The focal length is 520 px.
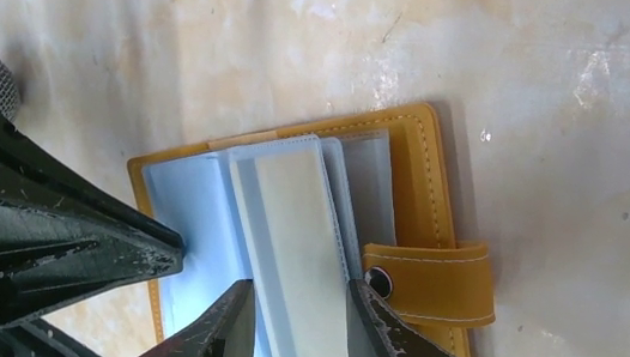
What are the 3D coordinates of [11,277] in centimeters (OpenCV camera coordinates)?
(-11.9, 3.9, 19.8)

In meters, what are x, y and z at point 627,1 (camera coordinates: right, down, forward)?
(0.069, -0.039, 0.117)

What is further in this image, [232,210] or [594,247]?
[232,210]

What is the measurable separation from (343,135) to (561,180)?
0.216 feet

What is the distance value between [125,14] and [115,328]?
17.4 cm

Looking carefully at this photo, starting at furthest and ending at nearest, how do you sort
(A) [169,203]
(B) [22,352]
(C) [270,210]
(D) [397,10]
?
(B) [22,352] → (A) [169,203] → (C) [270,210] → (D) [397,10]

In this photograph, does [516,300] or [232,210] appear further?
[232,210]

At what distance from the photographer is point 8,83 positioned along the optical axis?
291 mm

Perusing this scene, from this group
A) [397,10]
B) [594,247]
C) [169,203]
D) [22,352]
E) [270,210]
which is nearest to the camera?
[594,247]

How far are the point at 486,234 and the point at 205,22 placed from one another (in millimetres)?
130

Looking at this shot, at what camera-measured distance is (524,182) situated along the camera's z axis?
13.8 cm

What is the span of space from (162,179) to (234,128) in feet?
0.159

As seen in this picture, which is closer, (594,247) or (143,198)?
(594,247)

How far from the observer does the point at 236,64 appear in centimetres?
19.5

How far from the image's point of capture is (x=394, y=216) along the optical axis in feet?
0.520

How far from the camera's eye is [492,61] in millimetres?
138

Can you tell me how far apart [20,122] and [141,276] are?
0.167m

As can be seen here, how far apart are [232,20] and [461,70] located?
8.9 cm

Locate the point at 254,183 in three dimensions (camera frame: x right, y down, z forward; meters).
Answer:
(-0.021, 0.002, 0.184)

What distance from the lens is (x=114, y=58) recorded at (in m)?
0.242

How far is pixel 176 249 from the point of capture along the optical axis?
0.705 ft

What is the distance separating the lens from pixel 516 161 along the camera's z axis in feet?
0.452

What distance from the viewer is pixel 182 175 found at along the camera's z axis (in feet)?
0.713
